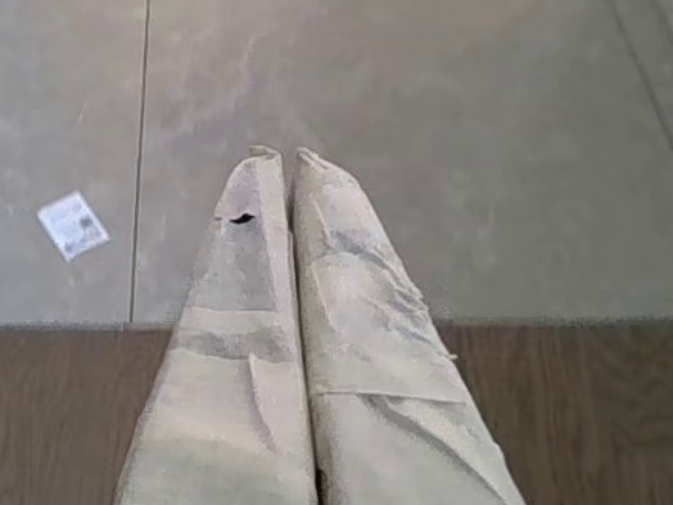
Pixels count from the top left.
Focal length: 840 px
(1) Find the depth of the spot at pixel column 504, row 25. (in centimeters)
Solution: Looks like 112.5 centimeters.
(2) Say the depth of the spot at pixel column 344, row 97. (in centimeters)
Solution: Its depth is about 101.7 centimeters.
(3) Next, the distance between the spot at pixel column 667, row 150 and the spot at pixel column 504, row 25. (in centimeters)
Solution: Close to 26.0 centimeters.
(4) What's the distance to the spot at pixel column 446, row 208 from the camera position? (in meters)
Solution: I'd estimate 0.941 meters.
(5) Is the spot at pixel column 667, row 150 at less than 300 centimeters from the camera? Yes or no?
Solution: Yes
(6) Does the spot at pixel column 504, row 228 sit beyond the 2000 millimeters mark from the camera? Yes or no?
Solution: No
